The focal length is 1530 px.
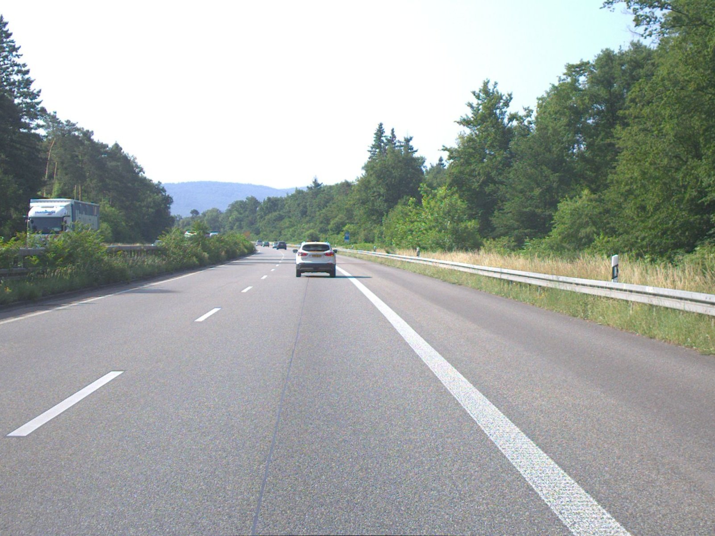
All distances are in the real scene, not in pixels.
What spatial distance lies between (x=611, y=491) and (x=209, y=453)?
3.01m

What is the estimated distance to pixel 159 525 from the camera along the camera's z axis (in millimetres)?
8117

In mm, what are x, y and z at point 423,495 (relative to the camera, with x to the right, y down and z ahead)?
(395, 1345, 9120)

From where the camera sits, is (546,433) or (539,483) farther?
(546,433)

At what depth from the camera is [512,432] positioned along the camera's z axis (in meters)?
12.2

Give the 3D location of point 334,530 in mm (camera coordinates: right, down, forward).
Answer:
(-117, 1348, 7905)

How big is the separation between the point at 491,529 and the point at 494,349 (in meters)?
13.2

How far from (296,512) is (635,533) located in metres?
1.87

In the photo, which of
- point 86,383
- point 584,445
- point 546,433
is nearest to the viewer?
point 584,445

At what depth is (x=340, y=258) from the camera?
66816 millimetres

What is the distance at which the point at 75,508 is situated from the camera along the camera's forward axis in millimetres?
8575

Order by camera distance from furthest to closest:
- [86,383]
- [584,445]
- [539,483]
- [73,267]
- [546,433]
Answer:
[73,267]
[86,383]
[546,433]
[584,445]
[539,483]

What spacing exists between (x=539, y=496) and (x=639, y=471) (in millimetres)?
1357

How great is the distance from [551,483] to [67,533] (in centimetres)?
322

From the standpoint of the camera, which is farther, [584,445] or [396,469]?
[584,445]

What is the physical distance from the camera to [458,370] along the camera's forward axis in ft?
58.6

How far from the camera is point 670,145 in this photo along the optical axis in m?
69.6

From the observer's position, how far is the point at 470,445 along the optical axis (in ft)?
37.3

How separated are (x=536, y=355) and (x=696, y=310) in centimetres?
414

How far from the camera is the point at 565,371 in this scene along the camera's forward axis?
17.8 m

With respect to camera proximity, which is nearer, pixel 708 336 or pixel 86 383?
pixel 86 383

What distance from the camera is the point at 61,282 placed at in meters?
39.4

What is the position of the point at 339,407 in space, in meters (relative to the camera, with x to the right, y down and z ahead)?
(-0.16, 1.26, 13.94)
